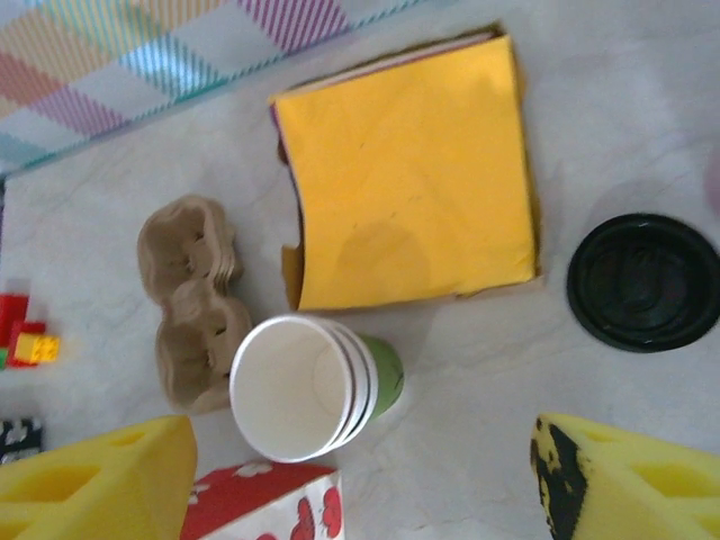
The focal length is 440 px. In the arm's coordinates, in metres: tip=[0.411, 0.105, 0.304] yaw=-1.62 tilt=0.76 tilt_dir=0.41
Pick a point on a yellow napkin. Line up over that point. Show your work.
Yellow napkin: pixel (406, 152)
Spot straight below the gripper: (504, 382)
Error right in the picture ≈ -0.060 m
Error up in the picture ≈ 0.192 m
Picture right, in the arm's axes = (cos(yaw), sin(yaw)) = (cos(-1.62), sin(-1.62)) = (-0.049, -0.999)
Picture up, in the arm's axes = (-sin(yaw), cos(yaw)) = (0.999, -0.049)
Move = error right × picture right + error up × picture up = -0.060 × (-0.049, -0.999) + 0.192 × (0.999, -0.049) = (0.195, 0.051) m
New position = tip + move = (0.411, 0.105) + (0.195, 0.051) = (0.606, 0.156) m
Distance to move = √(0.195² + 0.051²) = 0.202 m
Lined up before the move (within 0.02 m)? 0.202 ≥ 0.02, so no
